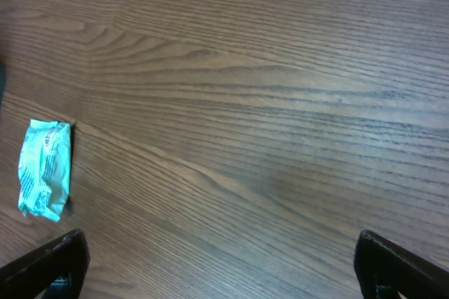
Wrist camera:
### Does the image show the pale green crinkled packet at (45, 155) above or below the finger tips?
Above.

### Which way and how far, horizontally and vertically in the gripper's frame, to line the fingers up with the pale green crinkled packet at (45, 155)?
Left 21.7 centimetres / down 8.2 centimetres.

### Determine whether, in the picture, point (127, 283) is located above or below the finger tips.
Below.

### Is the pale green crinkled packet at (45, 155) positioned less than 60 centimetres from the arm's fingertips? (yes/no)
Yes.

